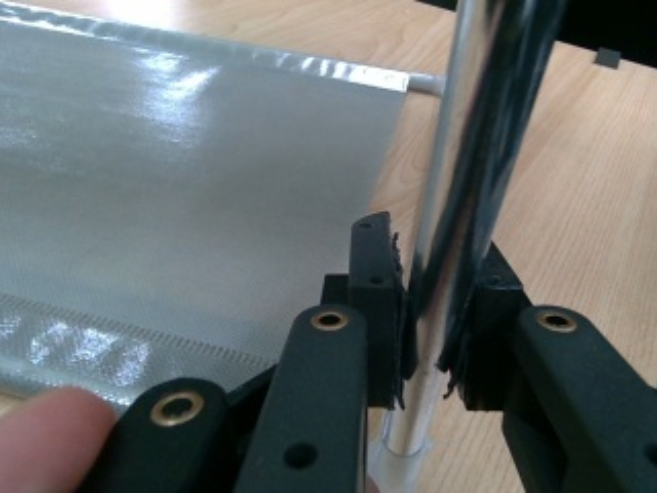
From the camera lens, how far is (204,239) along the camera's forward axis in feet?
0.619

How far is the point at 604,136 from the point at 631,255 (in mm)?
119

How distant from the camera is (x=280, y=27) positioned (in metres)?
0.384

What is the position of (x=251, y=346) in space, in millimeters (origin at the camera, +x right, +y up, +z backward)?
(-25, -33, -152)

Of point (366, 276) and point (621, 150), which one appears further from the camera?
point (621, 150)

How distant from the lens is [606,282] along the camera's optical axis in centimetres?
17.9

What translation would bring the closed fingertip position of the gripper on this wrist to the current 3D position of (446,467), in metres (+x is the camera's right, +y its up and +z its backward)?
(0.014, -0.055, -0.012)

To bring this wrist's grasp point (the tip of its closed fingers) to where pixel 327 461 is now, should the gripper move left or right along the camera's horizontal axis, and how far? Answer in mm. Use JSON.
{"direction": "left", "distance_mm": 20}

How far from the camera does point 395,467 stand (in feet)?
0.329

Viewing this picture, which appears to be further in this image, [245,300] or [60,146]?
[60,146]

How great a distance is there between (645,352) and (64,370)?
0.649 ft

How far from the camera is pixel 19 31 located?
34.0 centimetres

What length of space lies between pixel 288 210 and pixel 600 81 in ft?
0.991

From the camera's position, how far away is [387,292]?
0.255 feet

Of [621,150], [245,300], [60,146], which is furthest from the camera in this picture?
[621,150]

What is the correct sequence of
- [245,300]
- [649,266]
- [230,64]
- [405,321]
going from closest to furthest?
[405,321]
[245,300]
[649,266]
[230,64]

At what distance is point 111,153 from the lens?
23.2 centimetres

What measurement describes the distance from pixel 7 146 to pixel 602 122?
1.156ft

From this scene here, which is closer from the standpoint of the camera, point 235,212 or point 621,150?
point 235,212

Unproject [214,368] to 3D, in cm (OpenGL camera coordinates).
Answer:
(-3.6, -3.9, -14.5)

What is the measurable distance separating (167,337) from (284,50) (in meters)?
0.266

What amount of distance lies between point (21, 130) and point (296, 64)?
0.173m

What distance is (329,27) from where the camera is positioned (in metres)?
0.393

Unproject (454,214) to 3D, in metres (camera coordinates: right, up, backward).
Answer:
(0.018, 0.005, -0.063)

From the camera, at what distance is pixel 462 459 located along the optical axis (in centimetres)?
12.5

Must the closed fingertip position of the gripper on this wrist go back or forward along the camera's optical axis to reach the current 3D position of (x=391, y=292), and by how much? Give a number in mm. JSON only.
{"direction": "back", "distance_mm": 34}

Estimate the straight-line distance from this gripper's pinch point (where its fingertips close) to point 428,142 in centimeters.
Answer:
16.3
